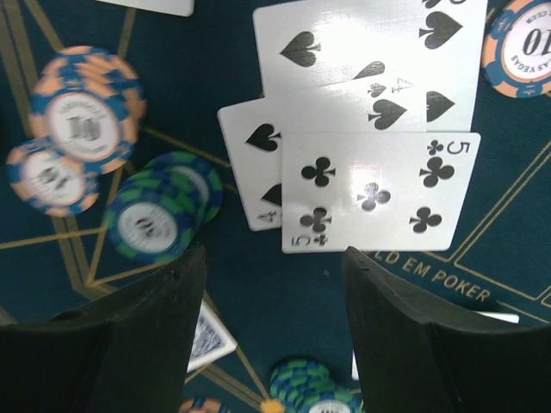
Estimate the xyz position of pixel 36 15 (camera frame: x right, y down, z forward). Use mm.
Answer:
(-94, -76, 131)

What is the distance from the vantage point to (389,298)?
0.089 metres

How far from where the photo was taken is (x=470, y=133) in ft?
0.485

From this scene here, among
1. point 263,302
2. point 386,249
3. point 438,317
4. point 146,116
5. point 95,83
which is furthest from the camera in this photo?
point 263,302

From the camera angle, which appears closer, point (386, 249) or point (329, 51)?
point (329, 51)

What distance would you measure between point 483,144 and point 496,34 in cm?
4.5

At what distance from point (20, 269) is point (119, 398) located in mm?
165

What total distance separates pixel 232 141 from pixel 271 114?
2.1 cm

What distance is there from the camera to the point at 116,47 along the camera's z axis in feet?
0.445

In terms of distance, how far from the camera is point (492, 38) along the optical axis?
0.422ft

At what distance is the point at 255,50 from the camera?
135 millimetres

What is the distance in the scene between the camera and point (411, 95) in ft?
0.463

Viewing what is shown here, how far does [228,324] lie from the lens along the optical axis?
20.7cm

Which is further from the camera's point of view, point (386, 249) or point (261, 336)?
point (261, 336)

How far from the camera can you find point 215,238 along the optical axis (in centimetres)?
17.8

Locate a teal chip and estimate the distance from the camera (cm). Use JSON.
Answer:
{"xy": [158, 220], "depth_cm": 15.4}

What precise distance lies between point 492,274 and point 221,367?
17.7 cm

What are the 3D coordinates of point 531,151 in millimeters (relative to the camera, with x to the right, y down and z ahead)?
(117, -27, 152)
